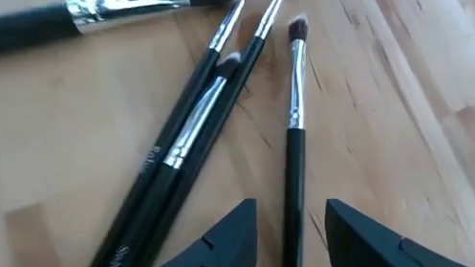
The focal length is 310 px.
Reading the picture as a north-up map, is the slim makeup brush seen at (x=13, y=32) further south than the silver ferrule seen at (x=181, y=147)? no
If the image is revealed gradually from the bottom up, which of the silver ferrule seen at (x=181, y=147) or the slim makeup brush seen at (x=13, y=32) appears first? the silver ferrule
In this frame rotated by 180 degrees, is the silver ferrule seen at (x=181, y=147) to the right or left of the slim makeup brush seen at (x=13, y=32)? left
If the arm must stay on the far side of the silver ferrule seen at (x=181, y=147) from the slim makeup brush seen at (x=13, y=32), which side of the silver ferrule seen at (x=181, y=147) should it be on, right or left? right
